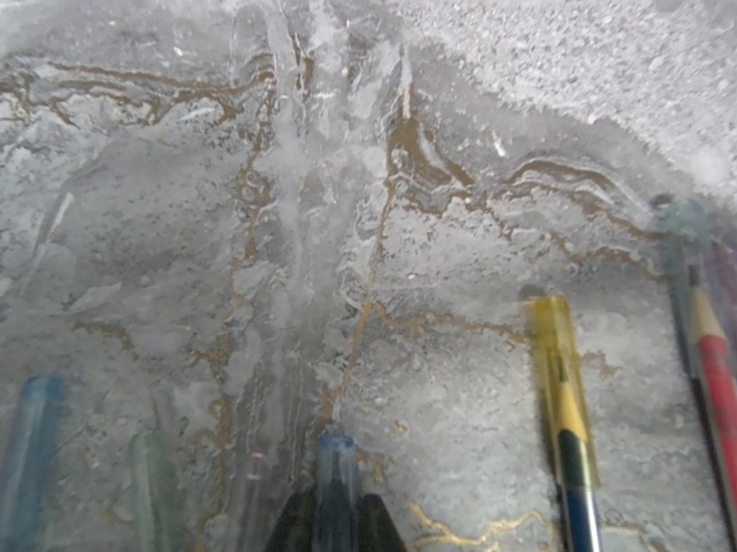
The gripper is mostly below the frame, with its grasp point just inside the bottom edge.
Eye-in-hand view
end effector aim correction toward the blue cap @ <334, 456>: 1 mm to the left, then 13 mm up.
